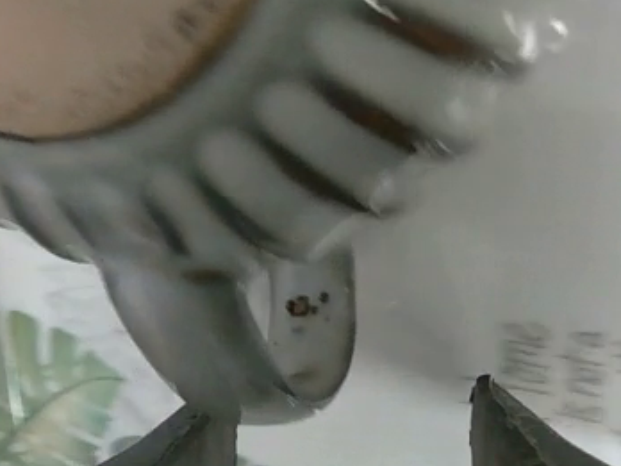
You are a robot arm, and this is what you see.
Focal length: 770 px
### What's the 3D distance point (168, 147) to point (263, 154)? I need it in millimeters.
10 mm

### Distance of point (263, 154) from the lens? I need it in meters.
0.083 m

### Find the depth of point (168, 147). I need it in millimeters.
84 mm

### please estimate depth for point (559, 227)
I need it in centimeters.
14.0 cm

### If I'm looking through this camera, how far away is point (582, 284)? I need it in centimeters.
14.1 cm

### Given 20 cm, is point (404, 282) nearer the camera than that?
Yes

